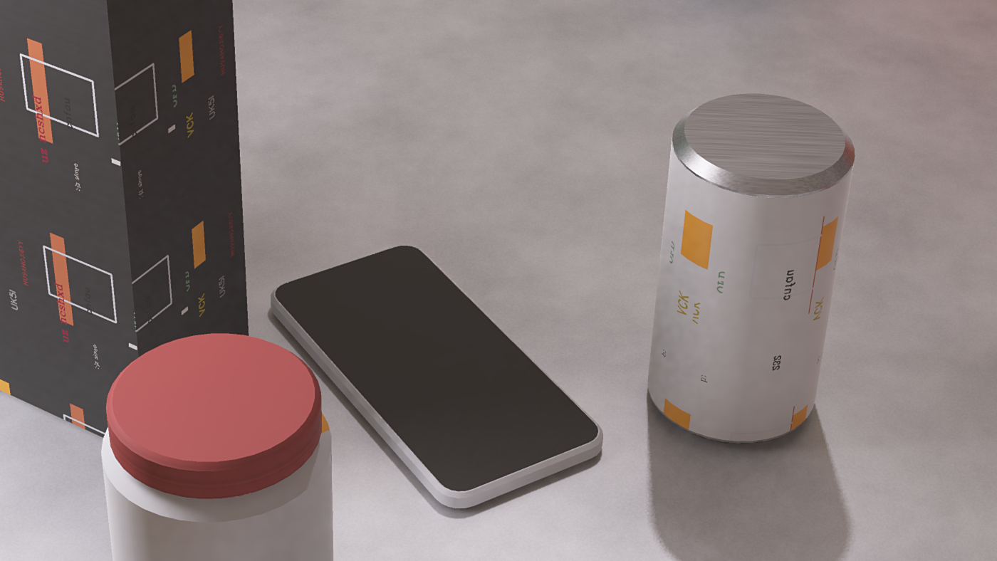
Q1. Which is closest to the camera between the phone and the jar?
A1. The jar, by the look of it.

Q2. width check, the can vs 1 inch: is it wider
Answer yes or no.
A2. Yes.

Q3. Okay, and how long is the can in inches?
A3. It's 5.2 inches long.

Q4. What's the camera depth reading for the can in inches?
A4. Looks like 28.7 inches.

